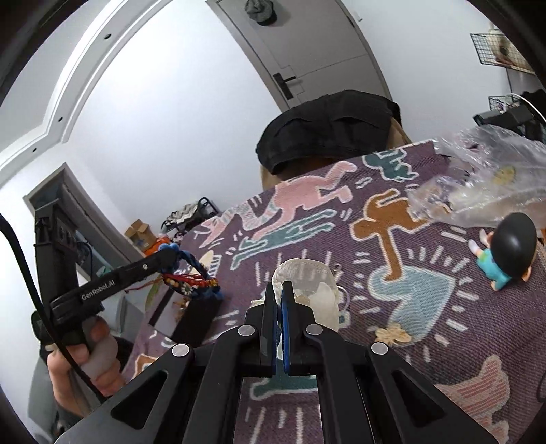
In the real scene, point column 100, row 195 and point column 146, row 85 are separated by 157.9 centimetres, point to point.
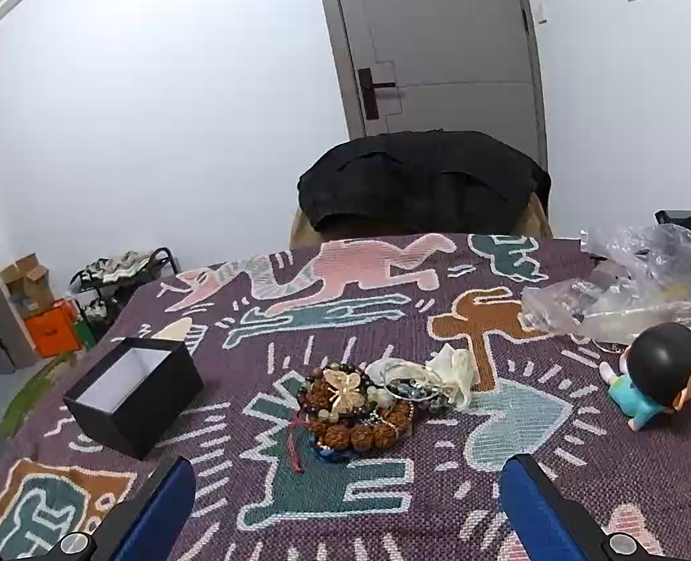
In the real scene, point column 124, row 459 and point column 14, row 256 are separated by 272.3 centimetres, point to point.
